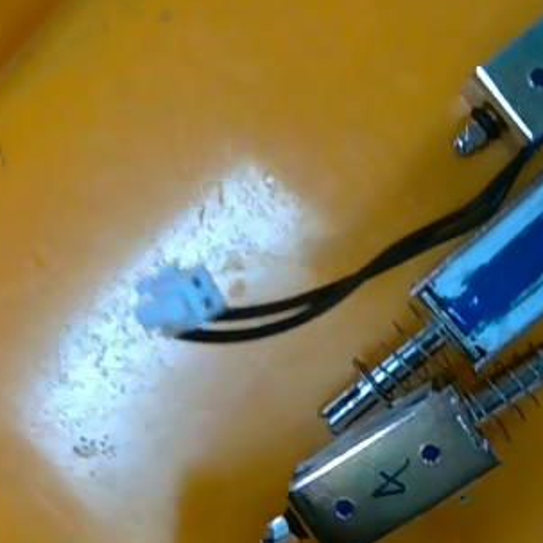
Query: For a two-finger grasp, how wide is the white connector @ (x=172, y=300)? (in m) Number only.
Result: 0.015
